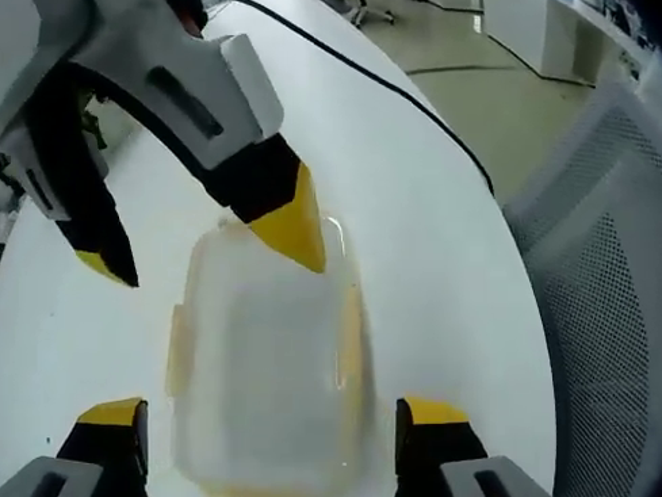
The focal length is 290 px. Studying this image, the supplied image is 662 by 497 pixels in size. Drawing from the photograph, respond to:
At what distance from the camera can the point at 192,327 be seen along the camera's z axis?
23.6cm

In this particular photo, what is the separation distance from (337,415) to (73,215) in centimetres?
20.7

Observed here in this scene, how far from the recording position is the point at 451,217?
242 mm

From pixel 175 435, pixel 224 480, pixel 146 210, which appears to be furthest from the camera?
pixel 146 210

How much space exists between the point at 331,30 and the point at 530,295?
0.60 metres

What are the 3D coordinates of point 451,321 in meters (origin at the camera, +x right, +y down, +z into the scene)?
(0.094, 0.053, 0.202)

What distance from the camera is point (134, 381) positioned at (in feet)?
0.71

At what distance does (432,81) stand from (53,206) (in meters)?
2.02

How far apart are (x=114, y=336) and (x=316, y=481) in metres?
0.26

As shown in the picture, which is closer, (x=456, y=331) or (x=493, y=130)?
(x=456, y=331)

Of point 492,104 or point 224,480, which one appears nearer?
point 224,480

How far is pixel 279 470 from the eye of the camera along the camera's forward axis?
16.7 centimetres

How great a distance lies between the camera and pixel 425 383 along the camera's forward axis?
0.18 metres

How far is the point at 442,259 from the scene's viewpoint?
0.740ft

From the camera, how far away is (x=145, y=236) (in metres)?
0.30

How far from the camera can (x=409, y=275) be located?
8.85 inches

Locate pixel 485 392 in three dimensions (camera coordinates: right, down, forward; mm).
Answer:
(120, 101, 172)

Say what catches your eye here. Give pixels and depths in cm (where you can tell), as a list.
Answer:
- black cable [420,107]
- white table [428,251]: 23.1 cm
- clear plastic food container [266,373]
- grey mesh chair [618,251]
